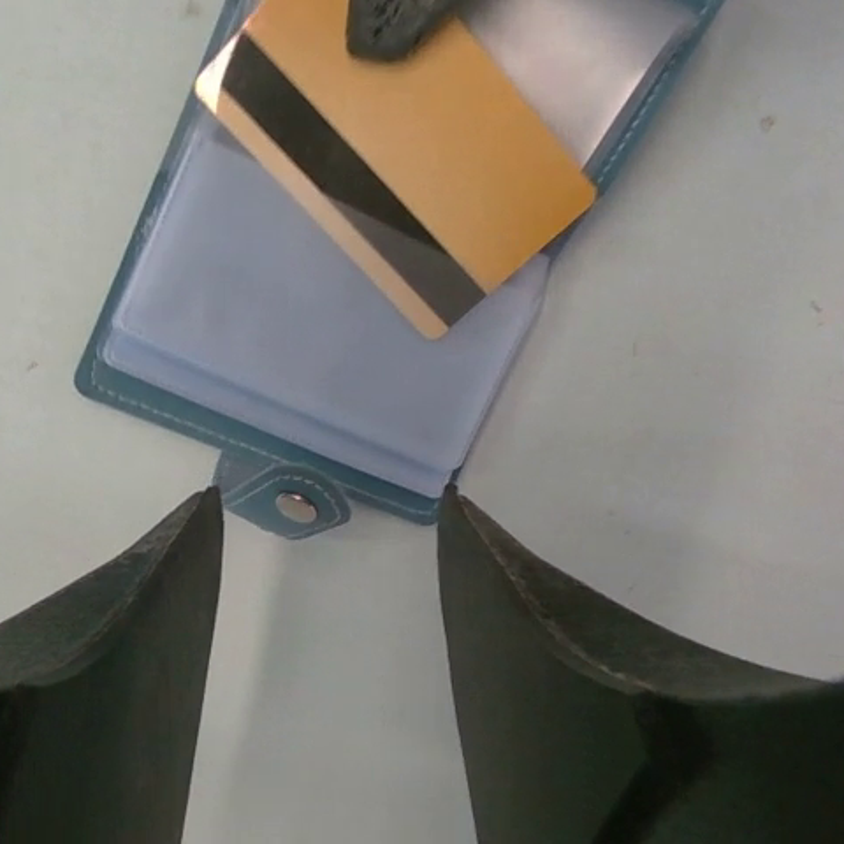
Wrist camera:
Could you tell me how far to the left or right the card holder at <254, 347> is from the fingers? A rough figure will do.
2 cm left

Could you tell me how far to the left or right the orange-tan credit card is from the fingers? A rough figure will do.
2 cm right

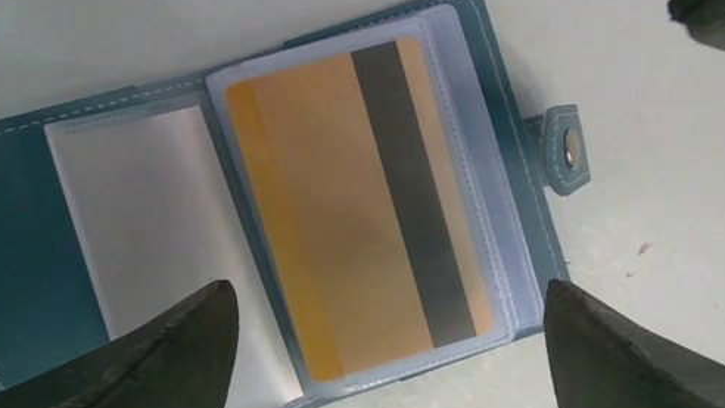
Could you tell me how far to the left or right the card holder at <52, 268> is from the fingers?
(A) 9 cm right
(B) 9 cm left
(B)

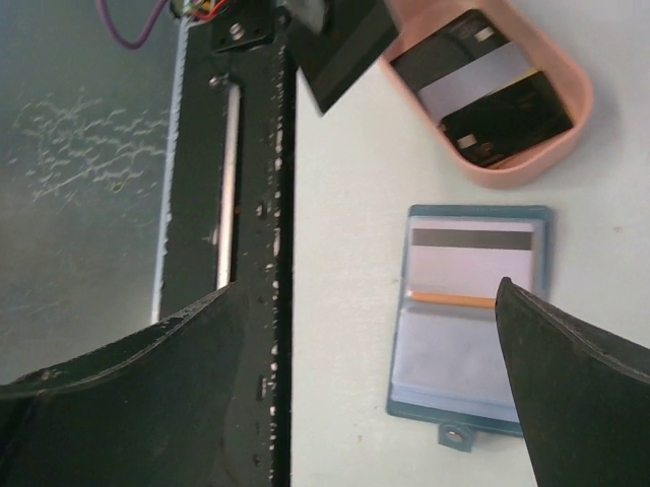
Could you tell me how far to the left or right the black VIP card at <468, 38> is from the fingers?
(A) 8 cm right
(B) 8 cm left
(A)

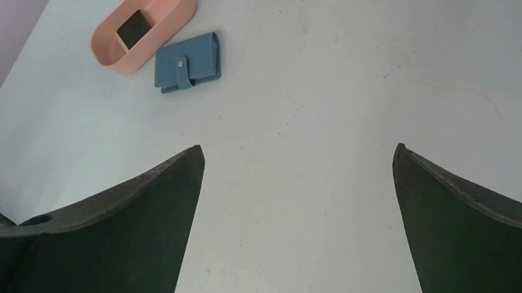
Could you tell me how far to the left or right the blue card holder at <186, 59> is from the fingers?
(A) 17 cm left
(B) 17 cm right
(A)

